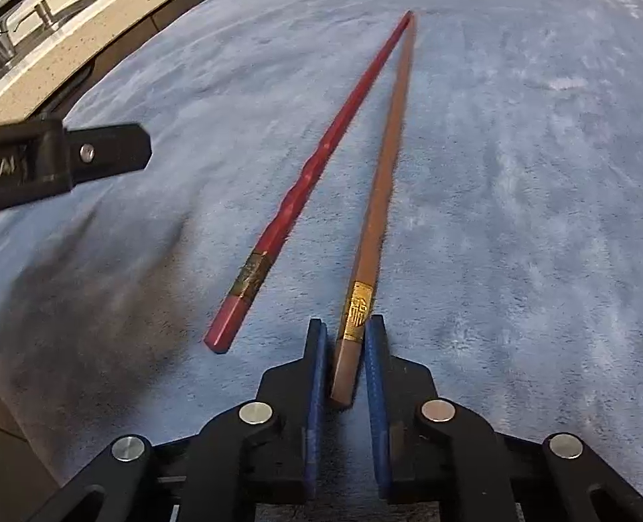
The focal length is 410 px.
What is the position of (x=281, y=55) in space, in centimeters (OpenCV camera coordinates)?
(-2.8, -13.5, 25.0)

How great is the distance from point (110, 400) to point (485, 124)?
19.3 cm

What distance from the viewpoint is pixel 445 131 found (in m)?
0.168

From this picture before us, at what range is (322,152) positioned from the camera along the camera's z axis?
0.583 feet

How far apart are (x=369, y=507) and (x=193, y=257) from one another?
0.118m

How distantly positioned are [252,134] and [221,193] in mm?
40

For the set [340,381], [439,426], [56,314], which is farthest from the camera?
[56,314]

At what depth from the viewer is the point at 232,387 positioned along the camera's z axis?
0.131 m

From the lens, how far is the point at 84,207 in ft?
0.716

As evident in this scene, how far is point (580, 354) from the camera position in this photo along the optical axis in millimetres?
103

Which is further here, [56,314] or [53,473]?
[56,314]

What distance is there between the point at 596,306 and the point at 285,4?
337 millimetres

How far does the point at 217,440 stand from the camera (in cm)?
7.2

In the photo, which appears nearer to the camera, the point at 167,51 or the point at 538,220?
the point at 538,220

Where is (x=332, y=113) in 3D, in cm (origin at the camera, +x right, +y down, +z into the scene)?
(0.5, -7.3, 19.6)

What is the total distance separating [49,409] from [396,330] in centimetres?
15.0

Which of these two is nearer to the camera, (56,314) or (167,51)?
(56,314)

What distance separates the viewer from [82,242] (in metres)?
0.199

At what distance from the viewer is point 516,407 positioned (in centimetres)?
10.2

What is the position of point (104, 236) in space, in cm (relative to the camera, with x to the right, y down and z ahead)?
(-11.3, -1.1, 19.5)

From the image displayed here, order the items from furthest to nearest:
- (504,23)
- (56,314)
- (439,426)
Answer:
(504,23) > (56,314) > (439,426)

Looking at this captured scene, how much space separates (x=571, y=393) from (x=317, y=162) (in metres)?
0.133

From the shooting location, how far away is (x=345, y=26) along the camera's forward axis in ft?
0.827
